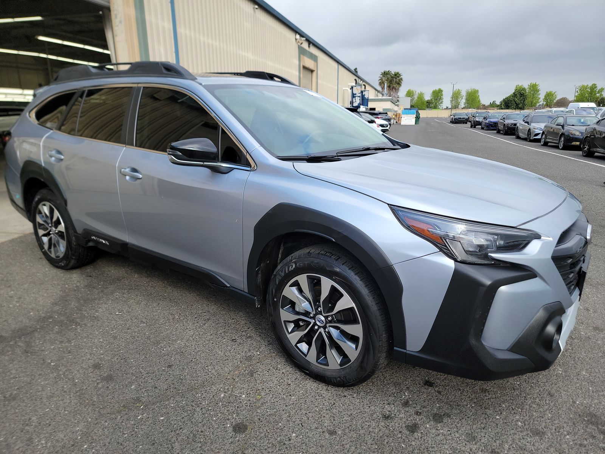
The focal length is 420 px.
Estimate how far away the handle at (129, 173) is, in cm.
272.5
